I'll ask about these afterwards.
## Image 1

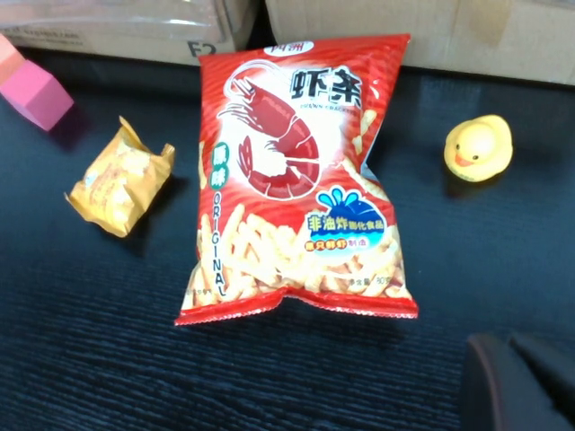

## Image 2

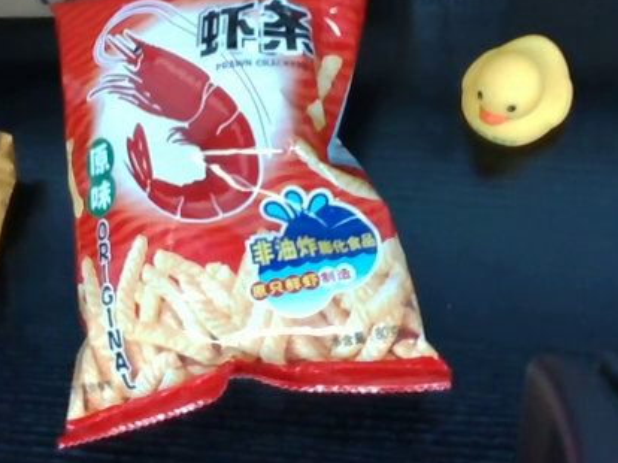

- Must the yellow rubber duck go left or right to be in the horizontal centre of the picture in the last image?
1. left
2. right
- 1
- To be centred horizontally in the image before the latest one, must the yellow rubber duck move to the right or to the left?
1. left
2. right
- 1
